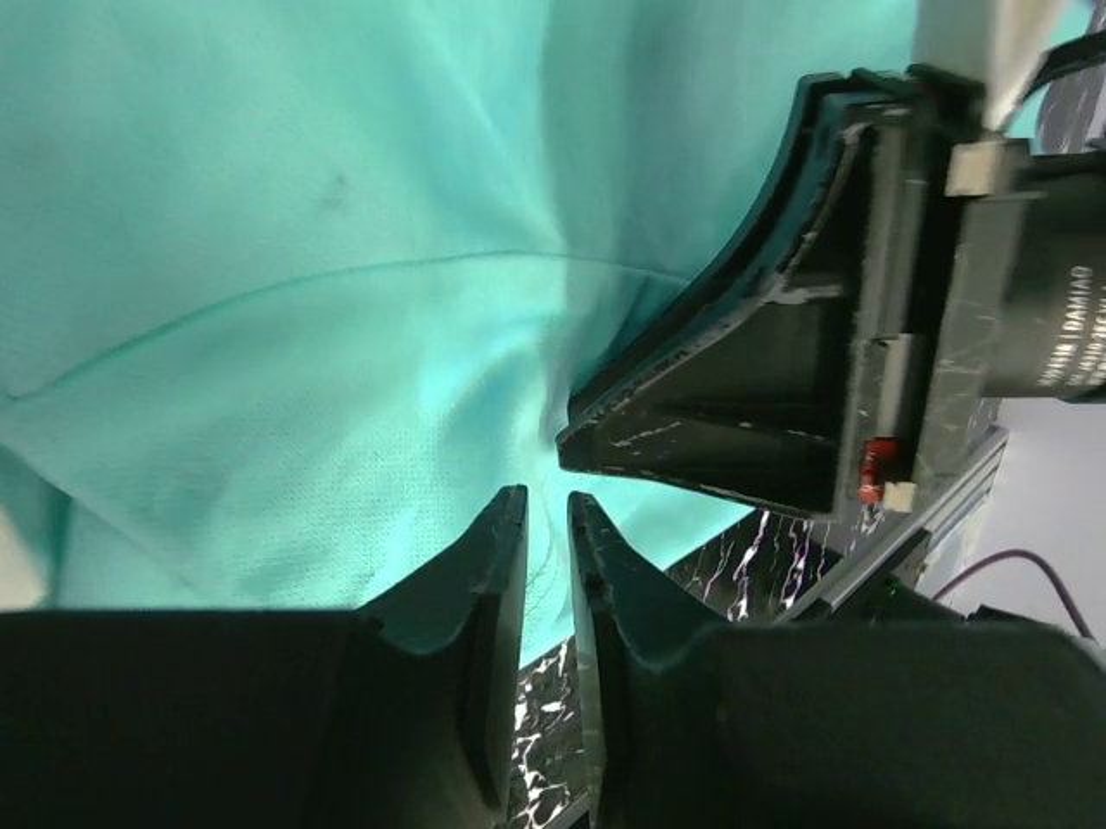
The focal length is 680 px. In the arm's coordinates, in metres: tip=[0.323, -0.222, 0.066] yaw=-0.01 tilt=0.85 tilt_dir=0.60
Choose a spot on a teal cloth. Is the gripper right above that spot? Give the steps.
Teal cloth: at (329, 242)
Spot straight below the gripper: (431, 440)
Offset right in the image ≈ -0.022 m
Offset up in the image ≈ 0.054 m
Image right, in the arm's axes = (cos(yaw), sin(yaw)) = (cos(-0.01), sin(-0.01)) = (1.000, -0.010)
Image up, in the arm's axes = (-sin(yaw), cos(yaw)) = (0.010, 1.000)
Move = offset right * image right + offset up * image up = -0.022 * (1.000, -0.010) + 0.054 * (0.010, 1.000) = (-0.021, 0.054) m
New position = tip + move = (0.323, -0.222) + (-0.021, 0.054) = (0.302, -0.168) m
Distance to move = sqrt((-0.021)^2 + 0.054^2) = 0.058 m
Lined up (within 0.02 m)? 0.058 >= 0.02, so no
